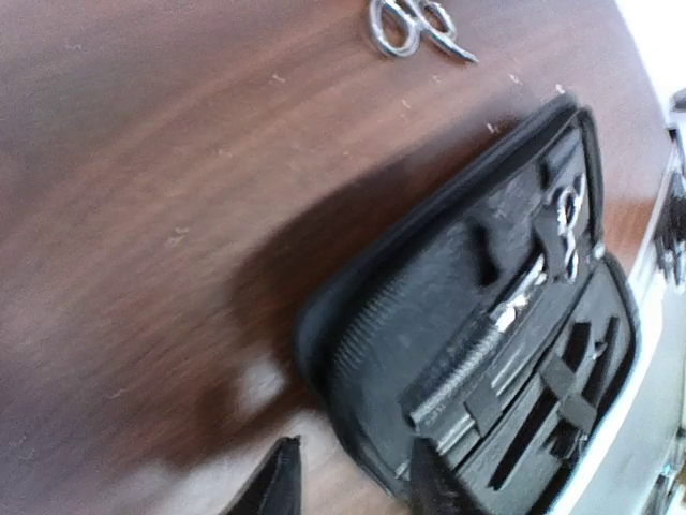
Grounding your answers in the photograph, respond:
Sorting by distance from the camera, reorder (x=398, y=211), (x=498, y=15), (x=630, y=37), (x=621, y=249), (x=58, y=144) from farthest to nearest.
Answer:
(x=630, y=37) > (x=621, y=249) > (x=498, y=15) > (x=398, y=211) > (x=58, y=144)

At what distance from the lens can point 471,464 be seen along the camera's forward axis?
0.482ft

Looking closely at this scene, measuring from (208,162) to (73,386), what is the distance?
8.6cm

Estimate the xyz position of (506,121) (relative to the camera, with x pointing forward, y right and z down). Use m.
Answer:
(0.177, 0.086, -0.081)

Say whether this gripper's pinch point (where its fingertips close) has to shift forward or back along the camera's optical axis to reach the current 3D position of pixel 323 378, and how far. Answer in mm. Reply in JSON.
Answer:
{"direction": "forward", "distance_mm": 22}

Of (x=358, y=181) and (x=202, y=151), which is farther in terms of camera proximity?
(x=358, y=181)

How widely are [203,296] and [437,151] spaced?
0.11 m

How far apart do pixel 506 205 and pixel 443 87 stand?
64mm

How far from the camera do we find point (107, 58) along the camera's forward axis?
0.09m

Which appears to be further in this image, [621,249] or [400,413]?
[621,249]

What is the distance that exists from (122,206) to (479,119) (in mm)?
164

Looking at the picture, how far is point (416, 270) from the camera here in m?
0.12

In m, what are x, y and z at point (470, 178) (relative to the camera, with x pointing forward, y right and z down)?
(0.149, 0.052, -0.039)

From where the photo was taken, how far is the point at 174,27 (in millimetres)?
98

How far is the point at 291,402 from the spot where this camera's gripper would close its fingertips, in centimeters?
3.7

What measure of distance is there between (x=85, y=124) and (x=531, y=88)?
0.24 meters

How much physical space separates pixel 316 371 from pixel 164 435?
5.7 centimetres

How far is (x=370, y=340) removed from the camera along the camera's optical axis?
0.381 ft

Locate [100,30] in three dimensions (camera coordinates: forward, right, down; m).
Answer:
(0.085, -0.087, -0.083)

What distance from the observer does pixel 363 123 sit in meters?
0.14

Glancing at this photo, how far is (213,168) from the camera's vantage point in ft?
0.36

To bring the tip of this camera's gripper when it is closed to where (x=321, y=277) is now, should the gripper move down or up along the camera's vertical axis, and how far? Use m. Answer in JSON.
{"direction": "up", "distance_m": 0.050}

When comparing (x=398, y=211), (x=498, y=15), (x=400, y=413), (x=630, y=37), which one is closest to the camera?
(x=400, y=413)

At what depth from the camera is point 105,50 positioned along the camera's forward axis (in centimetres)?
8.8

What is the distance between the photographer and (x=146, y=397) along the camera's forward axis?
0.10 m

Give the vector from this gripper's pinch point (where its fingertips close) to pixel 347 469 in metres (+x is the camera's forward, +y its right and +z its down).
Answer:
(0.040, -0.003, 0.030)

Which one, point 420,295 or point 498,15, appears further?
point 498,15
